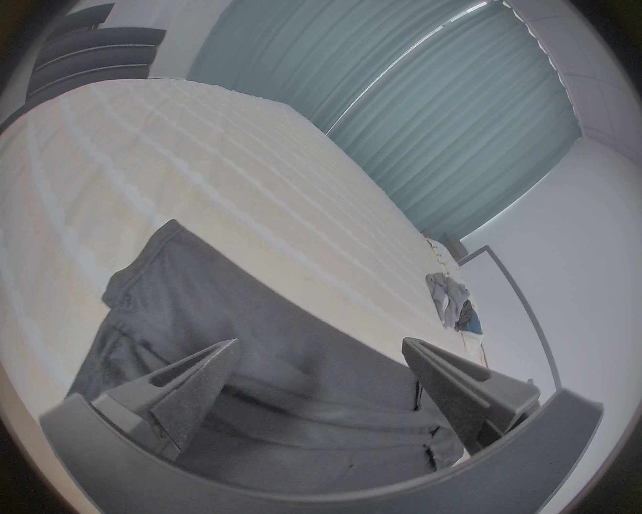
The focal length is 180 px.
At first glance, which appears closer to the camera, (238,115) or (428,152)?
(238,115)

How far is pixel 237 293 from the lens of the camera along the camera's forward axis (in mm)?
148

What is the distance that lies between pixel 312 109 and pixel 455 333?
175.6 cm

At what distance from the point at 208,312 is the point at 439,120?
178.5cm

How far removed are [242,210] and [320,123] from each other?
4.783 ft

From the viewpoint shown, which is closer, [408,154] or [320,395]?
[320,395]

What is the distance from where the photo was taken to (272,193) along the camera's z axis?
0.904ft

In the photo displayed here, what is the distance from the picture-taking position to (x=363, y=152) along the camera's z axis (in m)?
1.326

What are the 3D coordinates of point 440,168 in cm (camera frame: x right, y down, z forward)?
(104.9, -78.2, 125.1)

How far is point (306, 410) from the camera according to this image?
0.122 m

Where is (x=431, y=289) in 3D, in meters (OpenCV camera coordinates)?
(0.421, 0.125, 0.597)

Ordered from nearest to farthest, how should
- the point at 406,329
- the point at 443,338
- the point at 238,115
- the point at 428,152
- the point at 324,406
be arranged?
the point at 324,406 < the point at 406,329 < the point at 238,115 < the point at 443,338 < the point at 428,152

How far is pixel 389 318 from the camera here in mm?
303

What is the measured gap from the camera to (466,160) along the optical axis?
44.63 inches

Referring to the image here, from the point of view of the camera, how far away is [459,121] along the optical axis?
960mm

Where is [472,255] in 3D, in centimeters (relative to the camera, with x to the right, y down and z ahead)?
(146.5, -1.9, 137.0)

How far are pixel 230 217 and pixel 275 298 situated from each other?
113 mm

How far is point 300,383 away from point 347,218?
1.202ft

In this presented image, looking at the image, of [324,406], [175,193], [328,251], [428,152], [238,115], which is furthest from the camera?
[428,152]

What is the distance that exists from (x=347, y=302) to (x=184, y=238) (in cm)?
21.8

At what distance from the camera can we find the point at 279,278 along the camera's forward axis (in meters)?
0.198

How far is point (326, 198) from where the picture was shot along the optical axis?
1.349 ft

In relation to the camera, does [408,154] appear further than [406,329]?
Yes
